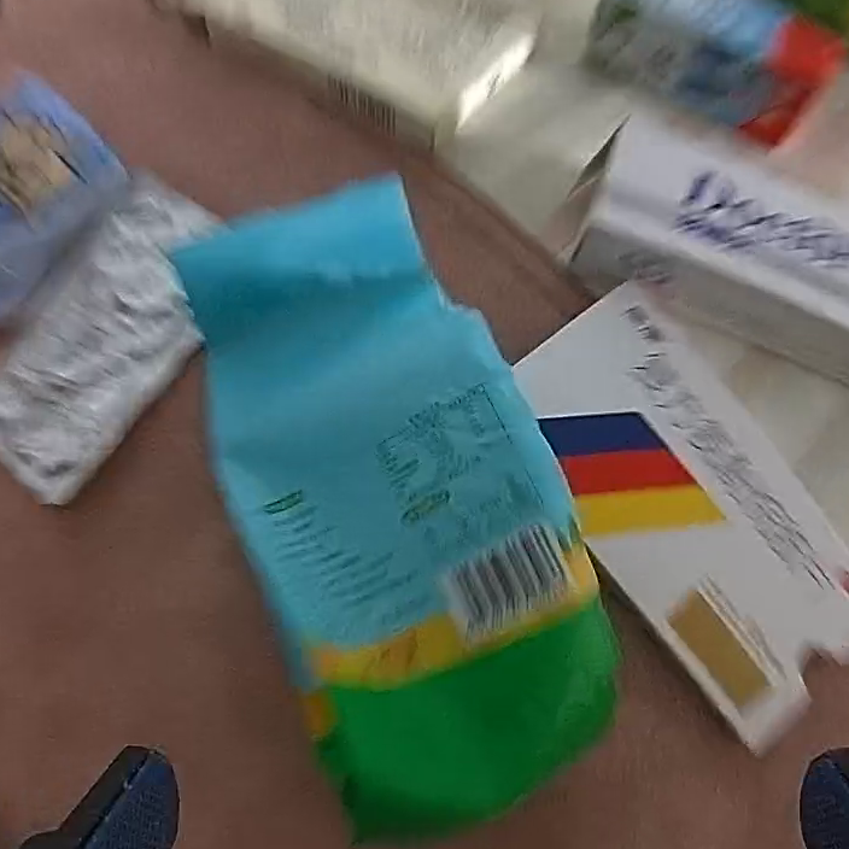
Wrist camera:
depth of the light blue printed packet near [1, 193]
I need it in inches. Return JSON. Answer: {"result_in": 8.4}
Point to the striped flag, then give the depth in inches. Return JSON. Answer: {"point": [700, 507], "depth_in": 9.1}
